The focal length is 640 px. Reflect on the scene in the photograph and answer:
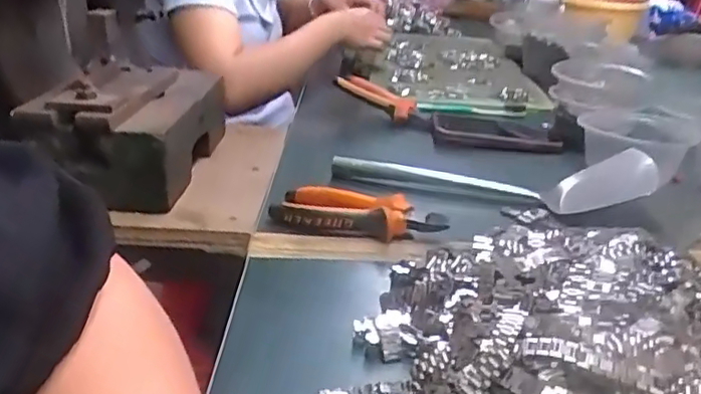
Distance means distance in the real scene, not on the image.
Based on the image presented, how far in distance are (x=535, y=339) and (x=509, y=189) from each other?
310 millimetres

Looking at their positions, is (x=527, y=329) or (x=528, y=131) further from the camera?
(x=528, y=131)

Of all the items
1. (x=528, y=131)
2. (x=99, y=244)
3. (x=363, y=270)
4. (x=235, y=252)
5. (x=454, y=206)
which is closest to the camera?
(x=99, y=244)

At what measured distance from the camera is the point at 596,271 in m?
0.416

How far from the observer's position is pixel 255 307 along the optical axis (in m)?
0.471

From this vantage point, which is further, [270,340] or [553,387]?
[270,340]

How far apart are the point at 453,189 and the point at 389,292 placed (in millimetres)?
220

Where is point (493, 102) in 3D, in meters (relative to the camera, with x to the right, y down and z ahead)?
(0.224, -0.149, 1.006)

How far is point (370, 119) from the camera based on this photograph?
95.6cm

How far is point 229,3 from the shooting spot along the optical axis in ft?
3.831

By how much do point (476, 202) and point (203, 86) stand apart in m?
0.356

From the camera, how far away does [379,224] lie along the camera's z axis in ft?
1.784

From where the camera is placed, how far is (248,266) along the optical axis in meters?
0.514

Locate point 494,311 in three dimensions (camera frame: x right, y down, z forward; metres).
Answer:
(0.087, 0.069, 0.388)

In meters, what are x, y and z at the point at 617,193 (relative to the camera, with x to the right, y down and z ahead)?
(0.268, -0.004, 0.645)

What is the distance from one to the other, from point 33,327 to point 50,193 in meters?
0.069

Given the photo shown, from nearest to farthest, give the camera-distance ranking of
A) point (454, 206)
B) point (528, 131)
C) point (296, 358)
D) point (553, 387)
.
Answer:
point (553, 387) → point (296, 358) → point (454, 206) → point (528, 131)

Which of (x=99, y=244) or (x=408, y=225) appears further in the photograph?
(x=408, y=225)

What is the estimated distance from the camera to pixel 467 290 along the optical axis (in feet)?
1.428

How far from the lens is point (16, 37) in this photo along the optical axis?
0.644 meters

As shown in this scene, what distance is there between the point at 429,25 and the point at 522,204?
50.65 inches

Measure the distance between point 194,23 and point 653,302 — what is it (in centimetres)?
93.0

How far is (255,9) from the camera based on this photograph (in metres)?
1.202
